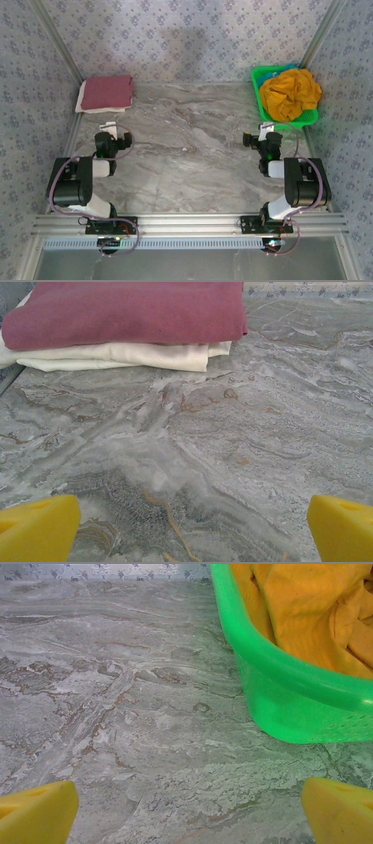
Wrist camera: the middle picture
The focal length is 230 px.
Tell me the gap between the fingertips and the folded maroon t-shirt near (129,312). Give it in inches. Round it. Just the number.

8

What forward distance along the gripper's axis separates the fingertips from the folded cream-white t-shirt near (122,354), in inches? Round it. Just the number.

7

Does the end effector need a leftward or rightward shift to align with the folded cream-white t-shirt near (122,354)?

left

